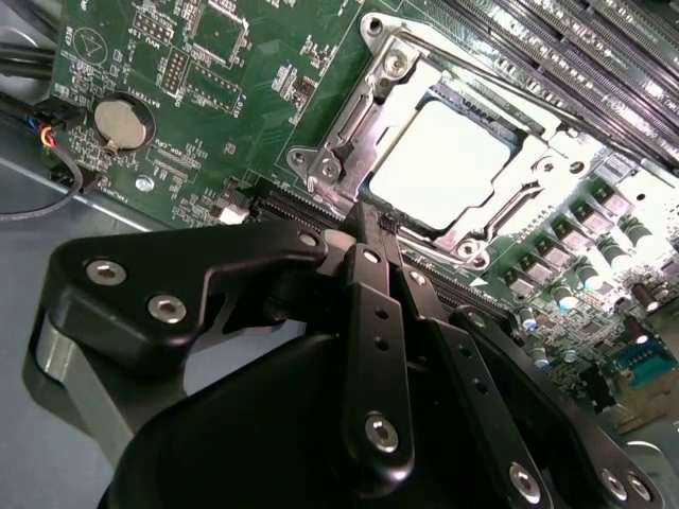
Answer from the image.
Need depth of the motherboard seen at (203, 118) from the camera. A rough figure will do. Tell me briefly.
That's 16 cm.
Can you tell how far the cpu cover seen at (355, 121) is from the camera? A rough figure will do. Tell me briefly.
15 cm.
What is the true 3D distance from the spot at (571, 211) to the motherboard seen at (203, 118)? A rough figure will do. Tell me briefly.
Around 16 cm.
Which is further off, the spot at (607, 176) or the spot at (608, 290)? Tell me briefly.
The spot at (608, 290) is farther.
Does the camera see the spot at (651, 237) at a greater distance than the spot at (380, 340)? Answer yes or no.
Yes
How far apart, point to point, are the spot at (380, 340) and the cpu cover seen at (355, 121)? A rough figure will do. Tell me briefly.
roughly 10 cm
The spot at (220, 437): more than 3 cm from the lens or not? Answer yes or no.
Yes
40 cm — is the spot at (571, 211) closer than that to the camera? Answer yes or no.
Yes
